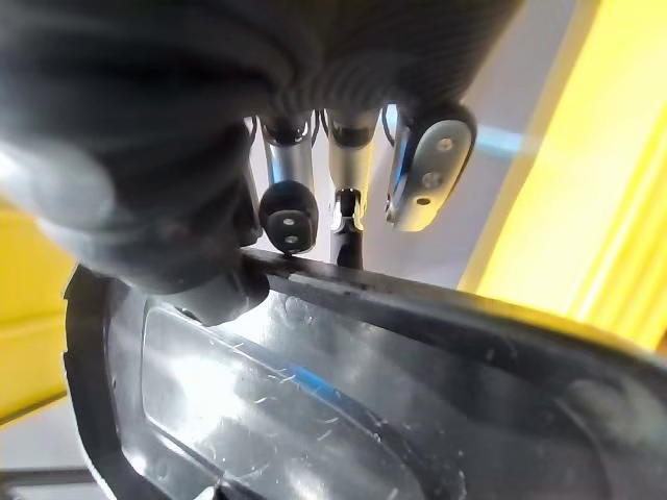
From the camera, how far is the spot at pixel column 475, row 369, in millimeters? Return JSON. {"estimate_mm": 68}
depth from camera for the spot at pixel column 282, row 105
Give it in millimeters. Return JSON. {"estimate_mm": 66}
Depth of the spot at pixel column 82, row 332 minus depth of the spot at pixel column 416, row 335, in millimeters? Return JSON. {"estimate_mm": 138}
Which is nearer to us in this shot, the spot at pixel column 419, row 296 or the spot at pixel column 34, row 138? Return JSON. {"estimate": "spot at pixel column 34, row 138"}
How far away does the spot at pixel column 502, row 430 sit from the point where this was shot, in millimeters? Return JSON. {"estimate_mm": 68}
